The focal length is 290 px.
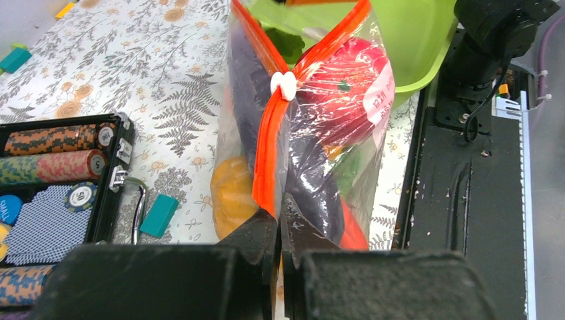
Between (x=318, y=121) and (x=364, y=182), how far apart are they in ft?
0.205

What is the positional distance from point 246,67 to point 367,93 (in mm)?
81

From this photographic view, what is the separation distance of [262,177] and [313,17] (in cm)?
16.9

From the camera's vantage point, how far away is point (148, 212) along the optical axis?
0.354m

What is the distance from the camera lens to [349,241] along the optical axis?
175 millimetres

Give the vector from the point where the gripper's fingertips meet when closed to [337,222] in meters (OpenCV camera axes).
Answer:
(0.033, 0.015, 0.013)

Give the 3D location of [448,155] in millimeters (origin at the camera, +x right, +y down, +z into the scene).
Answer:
(215, -10, 371)

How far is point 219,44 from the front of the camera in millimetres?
505

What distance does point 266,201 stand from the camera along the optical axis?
0.384ft

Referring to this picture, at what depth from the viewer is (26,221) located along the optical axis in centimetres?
34.2

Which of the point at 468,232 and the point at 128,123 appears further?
the point at 128,123

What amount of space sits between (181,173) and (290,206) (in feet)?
1.004

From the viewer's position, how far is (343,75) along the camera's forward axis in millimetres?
177

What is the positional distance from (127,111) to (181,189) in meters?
0.177

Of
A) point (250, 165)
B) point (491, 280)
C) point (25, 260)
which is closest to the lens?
point (250, 165)

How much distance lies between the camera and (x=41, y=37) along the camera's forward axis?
0.556 meters

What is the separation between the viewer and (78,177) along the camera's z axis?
362 mm

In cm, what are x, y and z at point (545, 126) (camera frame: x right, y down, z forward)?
(35.0, -4.9, 38.0)

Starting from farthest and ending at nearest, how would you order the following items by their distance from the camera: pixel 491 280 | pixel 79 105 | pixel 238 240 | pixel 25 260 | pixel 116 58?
pixel 116 58 → pixel 79 105 → pixel 25 260 → pixel 491 280 → pixel 238 240

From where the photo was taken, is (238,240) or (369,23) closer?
(238,240)

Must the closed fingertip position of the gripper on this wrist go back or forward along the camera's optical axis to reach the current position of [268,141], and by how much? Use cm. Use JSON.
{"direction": "back", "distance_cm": 1.8}

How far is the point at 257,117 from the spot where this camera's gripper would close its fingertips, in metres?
0.053

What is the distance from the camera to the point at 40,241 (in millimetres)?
329

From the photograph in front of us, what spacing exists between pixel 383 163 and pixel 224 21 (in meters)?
0.392

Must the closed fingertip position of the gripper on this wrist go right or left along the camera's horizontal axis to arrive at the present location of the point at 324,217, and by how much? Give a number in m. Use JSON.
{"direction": "right", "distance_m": 0.024}

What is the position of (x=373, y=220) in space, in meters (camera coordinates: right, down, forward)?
(0.107, 0.068, 0.341)

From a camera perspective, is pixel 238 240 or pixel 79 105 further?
pixel 79 105
